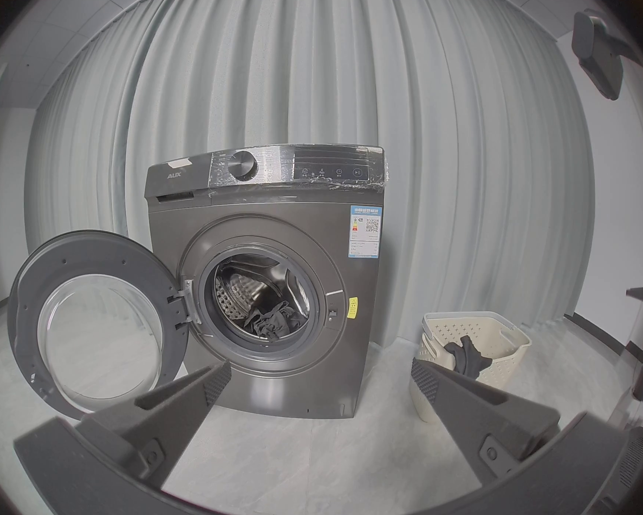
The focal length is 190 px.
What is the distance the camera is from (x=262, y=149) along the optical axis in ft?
1.197

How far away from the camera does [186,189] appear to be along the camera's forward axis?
14.50 inches

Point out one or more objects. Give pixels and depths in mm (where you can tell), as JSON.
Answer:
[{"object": "dark clothes", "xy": [273, 320], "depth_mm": 573}, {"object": "garment", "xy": [468, 356], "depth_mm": 388}, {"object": "basket", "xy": [479, 331], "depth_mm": 640}, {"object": "machine", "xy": [273, 279], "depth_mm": 729}, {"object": "door", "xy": [96, 324]}]

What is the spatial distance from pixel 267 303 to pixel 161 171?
1.955 feet

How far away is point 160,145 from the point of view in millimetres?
720

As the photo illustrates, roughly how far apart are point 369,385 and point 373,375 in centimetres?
6.1

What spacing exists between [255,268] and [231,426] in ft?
1.995

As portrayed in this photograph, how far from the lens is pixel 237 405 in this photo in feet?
1.770

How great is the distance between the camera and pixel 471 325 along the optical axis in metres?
0.642

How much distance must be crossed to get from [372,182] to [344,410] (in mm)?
685

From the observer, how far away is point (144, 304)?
327 millimetres

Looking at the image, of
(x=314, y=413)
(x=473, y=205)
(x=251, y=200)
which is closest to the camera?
(x=251, y=200)

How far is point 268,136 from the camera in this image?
754 mm

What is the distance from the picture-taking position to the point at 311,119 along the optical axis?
0.725 meters

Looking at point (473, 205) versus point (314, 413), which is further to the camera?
point (473, 205)

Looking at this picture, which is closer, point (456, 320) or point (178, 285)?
point (178, 285)

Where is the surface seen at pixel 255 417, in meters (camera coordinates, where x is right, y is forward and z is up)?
(-0.240, 0.538, -0.581)

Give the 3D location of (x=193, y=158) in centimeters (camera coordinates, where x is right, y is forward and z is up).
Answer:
(-29.5, 36.6, 23.4)
